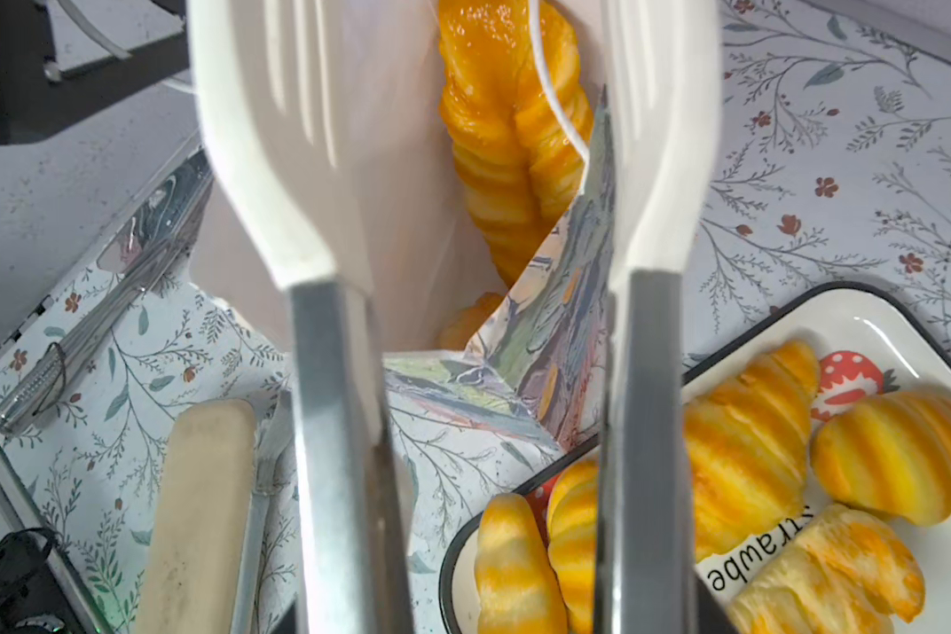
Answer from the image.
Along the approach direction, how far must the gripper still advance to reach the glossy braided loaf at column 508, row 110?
The glossy braided loaf at column 508, row 110 is 11.4 in ahead.
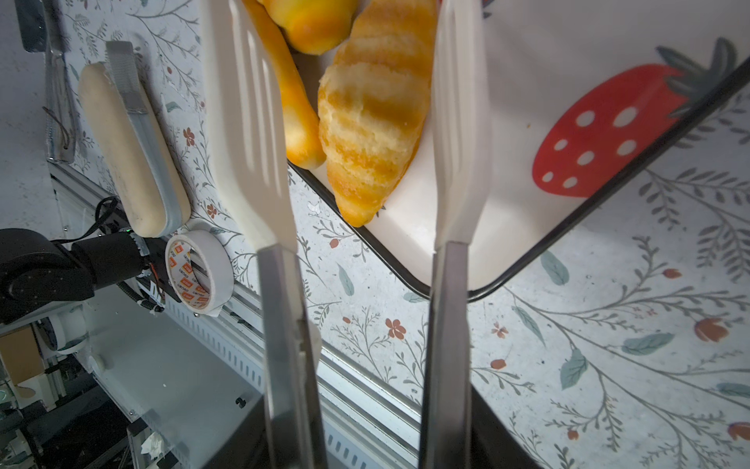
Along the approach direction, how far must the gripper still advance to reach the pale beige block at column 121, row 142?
The pale beige block at column 121, row 142 is 8.7 in ahead.
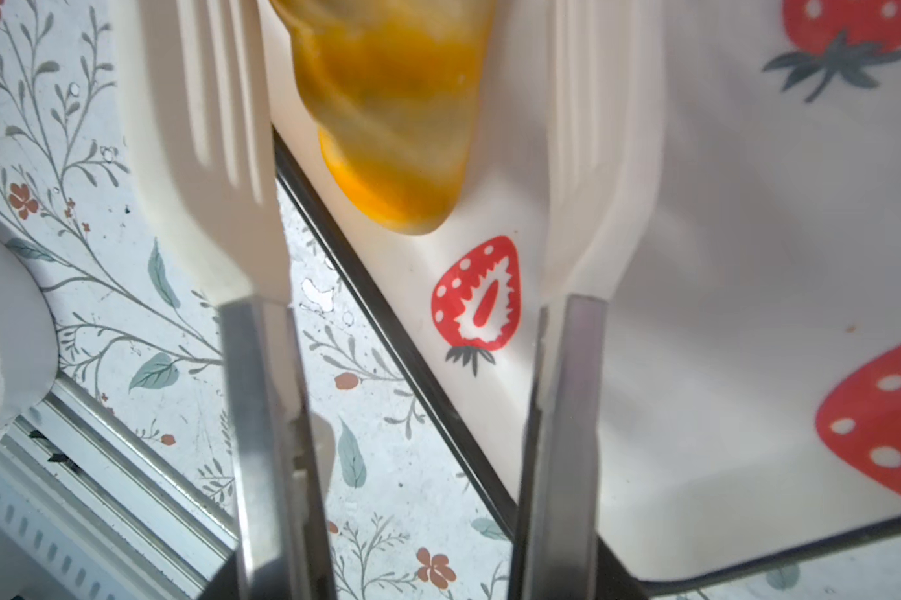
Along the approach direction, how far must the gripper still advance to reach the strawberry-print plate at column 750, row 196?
The strawberry-print plate at column 750, row 196 is 2.1 in ahead.
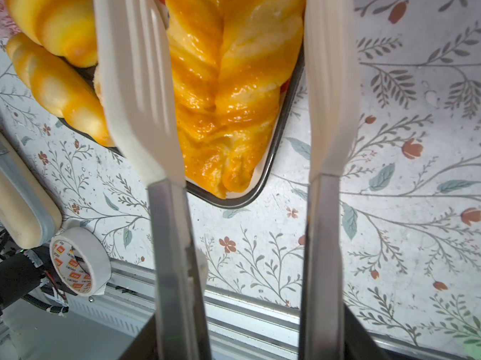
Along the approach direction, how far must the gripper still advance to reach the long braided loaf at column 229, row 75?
The long braided loaf at column 229, row 75 is 3.8 in ahead.
